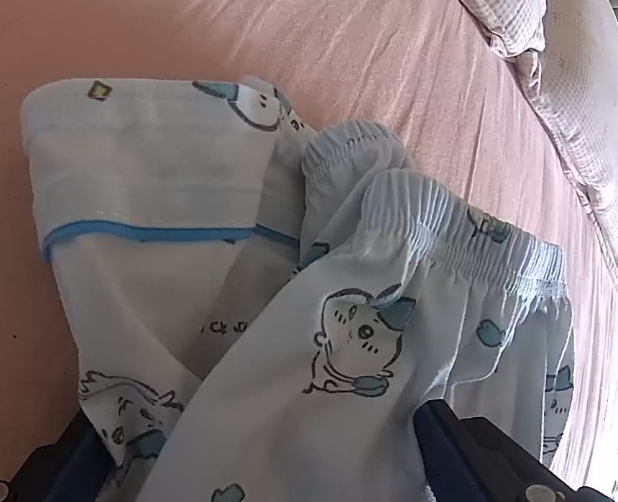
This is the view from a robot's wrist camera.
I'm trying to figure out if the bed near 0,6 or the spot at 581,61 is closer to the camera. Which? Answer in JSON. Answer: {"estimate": "bed near 0,6"}
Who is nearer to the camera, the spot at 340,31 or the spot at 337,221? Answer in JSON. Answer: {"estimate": "spot at 337,221"}
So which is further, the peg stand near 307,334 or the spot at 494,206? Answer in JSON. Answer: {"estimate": null}
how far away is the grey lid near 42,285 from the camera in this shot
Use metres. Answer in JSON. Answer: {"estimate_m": null}
